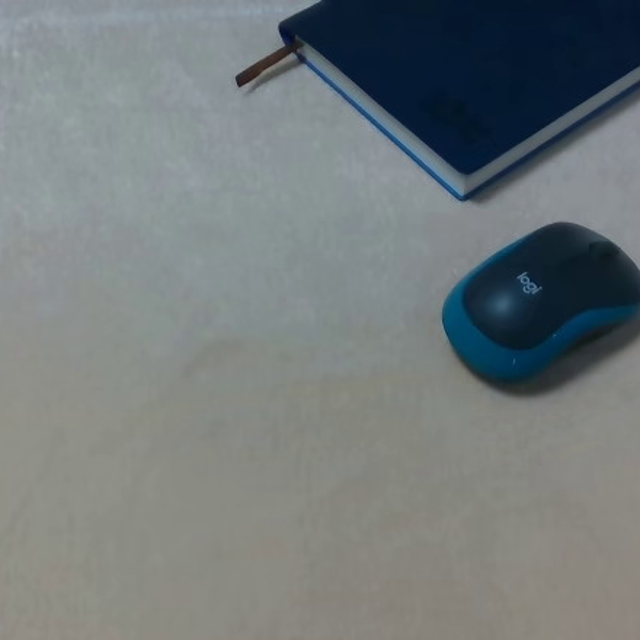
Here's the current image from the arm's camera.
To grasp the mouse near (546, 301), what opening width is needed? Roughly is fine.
5 cm
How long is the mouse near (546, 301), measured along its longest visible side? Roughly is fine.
9 cm
